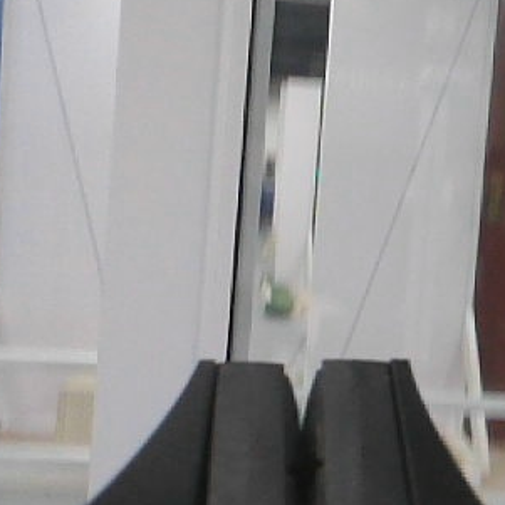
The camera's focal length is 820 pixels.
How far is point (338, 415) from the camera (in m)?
0.095
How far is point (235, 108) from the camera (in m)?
0.437
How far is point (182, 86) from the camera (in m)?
0.437
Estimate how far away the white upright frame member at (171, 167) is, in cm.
43.2
